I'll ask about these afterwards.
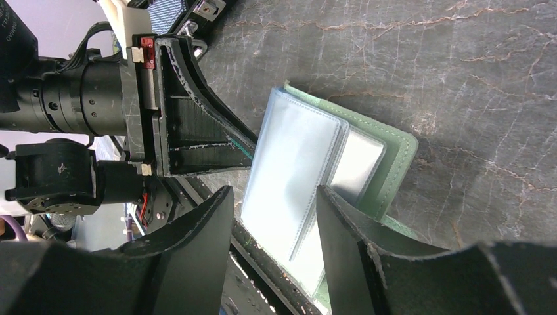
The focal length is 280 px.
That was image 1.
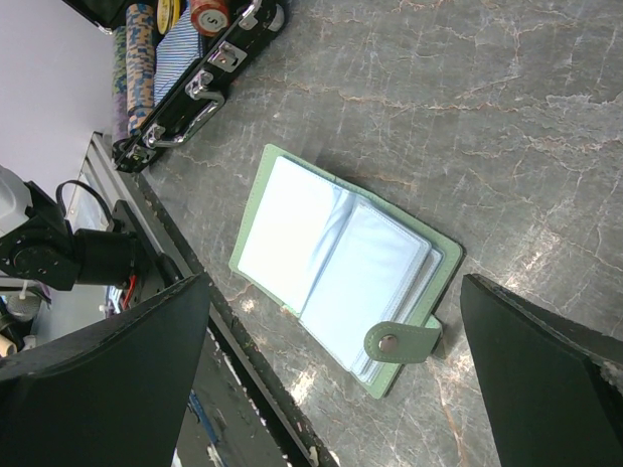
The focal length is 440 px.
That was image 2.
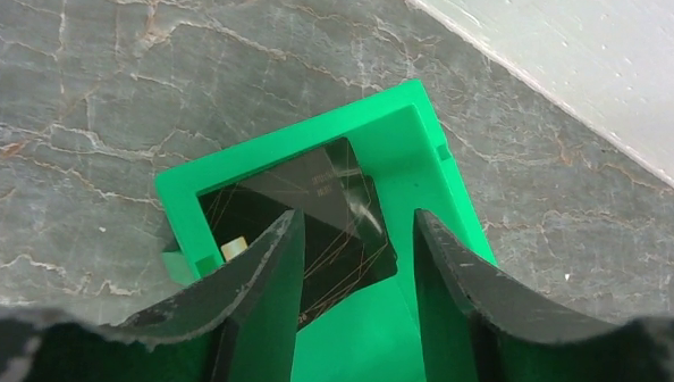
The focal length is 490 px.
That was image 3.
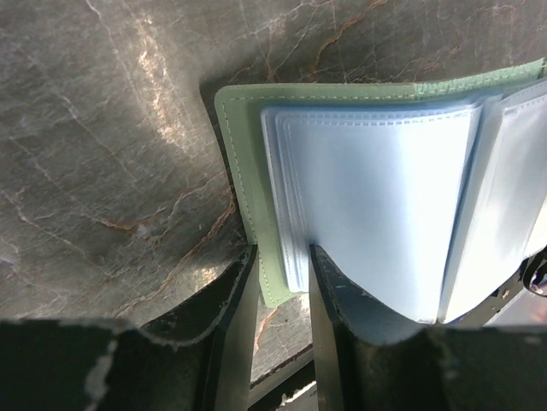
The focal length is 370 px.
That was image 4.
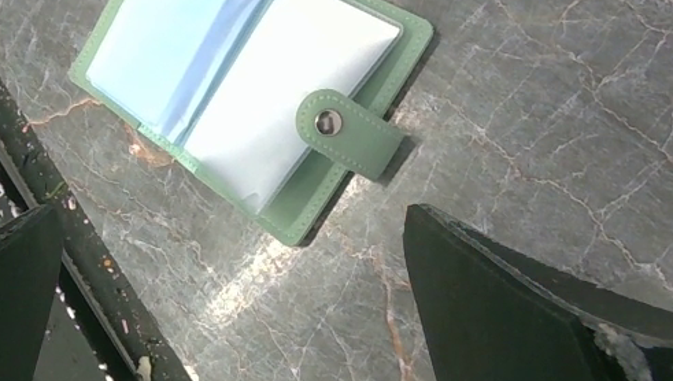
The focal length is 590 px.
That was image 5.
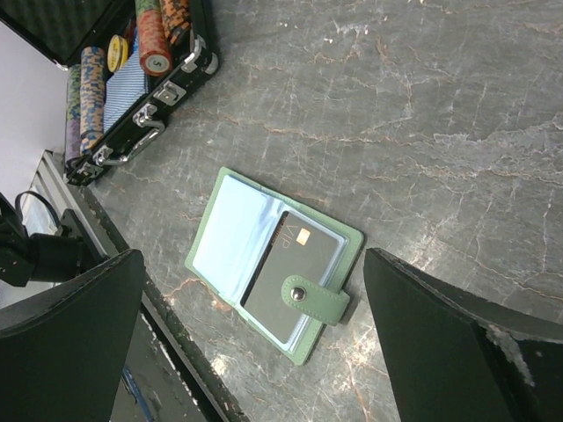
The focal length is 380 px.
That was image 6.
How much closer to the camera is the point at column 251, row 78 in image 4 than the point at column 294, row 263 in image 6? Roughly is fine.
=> 16 centimetres
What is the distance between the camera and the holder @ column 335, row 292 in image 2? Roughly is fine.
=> 28 centimetres
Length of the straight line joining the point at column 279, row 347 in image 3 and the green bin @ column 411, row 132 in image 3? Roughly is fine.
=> 13 centimetres
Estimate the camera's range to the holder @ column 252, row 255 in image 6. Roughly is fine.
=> 31 centimetres
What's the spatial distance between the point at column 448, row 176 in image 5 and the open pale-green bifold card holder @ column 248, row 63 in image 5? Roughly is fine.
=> 10 centimetres
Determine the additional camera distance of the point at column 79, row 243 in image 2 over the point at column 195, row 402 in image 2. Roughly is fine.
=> 7 centimetres
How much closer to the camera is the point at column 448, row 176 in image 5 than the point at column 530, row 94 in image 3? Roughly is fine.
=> 12 centimetres
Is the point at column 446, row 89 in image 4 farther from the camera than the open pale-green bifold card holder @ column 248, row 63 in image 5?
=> no
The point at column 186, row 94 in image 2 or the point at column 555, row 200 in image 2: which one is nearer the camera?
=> the point at column 555, row 200 in image 2
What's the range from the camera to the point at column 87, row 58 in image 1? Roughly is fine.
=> 20 centimetres
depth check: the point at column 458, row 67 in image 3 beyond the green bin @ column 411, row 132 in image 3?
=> yes
